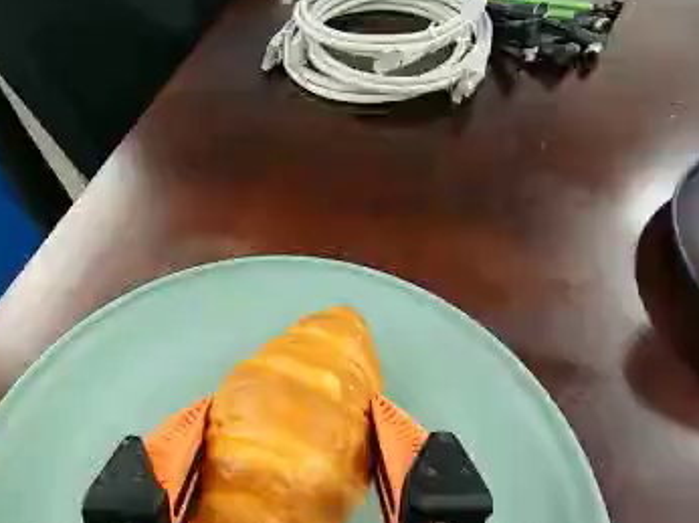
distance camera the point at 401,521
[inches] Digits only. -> 5.0
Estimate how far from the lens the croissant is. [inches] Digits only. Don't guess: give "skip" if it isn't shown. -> 5.6
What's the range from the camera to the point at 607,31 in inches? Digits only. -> 19.9
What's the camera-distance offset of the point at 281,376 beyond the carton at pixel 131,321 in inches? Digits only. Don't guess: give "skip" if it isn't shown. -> skip
